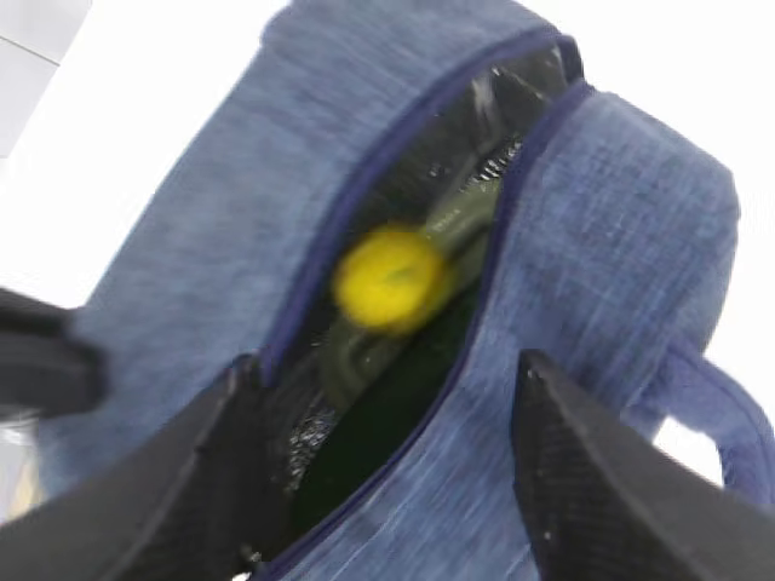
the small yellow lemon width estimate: 1.2 in.
